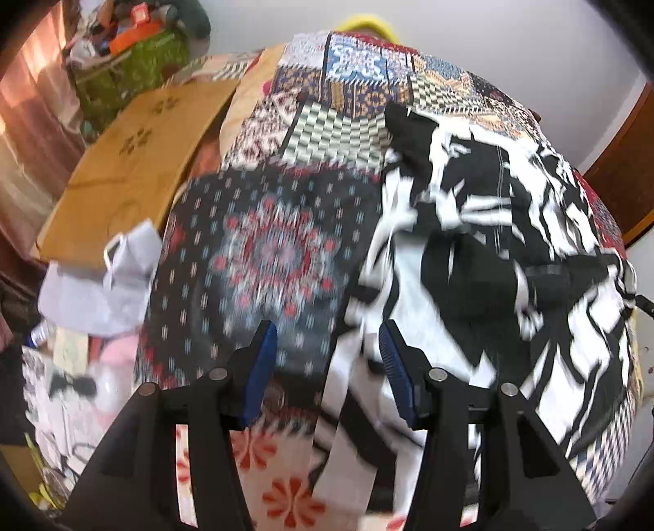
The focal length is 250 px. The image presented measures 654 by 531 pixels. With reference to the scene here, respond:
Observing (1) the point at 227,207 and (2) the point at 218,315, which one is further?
(1) the point at 227,207

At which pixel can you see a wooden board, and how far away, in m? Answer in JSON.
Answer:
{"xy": [134, 163], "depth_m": 0.323}

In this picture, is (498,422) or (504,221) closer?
(498,422)

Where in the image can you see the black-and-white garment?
(470, 253)

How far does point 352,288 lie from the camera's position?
20.1 cm

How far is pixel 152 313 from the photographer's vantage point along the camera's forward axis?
0.564ft

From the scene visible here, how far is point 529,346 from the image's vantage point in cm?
13.6

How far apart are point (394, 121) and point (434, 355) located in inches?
10.64

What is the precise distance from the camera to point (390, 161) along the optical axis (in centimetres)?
25.9

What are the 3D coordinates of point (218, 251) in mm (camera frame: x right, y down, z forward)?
(-89, -10, 191)

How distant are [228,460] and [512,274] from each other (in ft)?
0.63

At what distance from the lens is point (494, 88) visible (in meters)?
0.47

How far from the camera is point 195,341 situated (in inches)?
6.56

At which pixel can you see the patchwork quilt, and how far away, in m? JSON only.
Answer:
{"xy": [266, 253], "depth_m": 0.197}

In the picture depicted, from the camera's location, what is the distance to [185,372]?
0.515 ft

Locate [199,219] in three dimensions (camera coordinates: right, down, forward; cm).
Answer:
(-11.4, -3.9, 20.0)

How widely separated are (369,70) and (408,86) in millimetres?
94

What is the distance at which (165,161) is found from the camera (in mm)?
330

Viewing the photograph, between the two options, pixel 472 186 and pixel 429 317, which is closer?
pixel 429 317

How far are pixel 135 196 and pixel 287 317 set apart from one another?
32.6 centimetres
